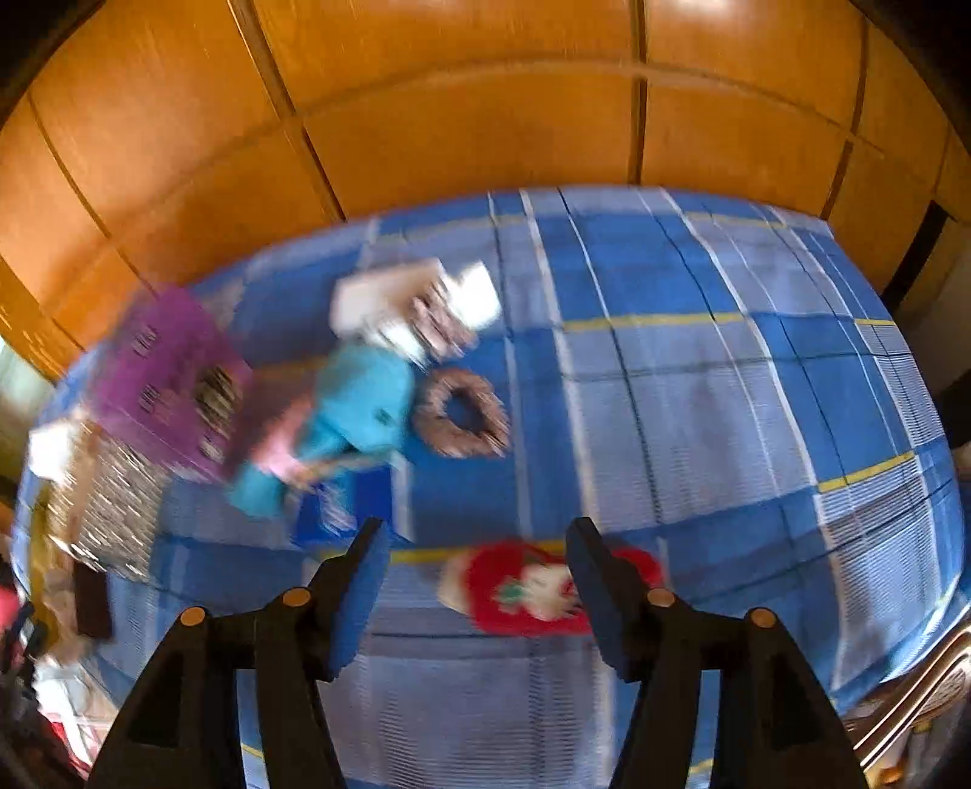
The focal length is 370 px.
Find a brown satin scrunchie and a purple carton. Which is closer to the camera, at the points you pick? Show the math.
Brown satin scrunchie: pixel (453, 442), depth: about 22.2 cm
Purple carton: pixel (170, 382), depth: about 18.8 cm
Depths: 18.8 < 22.2
Closer: purple carton
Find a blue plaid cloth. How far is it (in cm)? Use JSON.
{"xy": [706, 382], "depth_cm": 23.1}
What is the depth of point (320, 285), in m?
0.337
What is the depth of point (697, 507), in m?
0.193
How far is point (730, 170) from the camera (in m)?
0.325
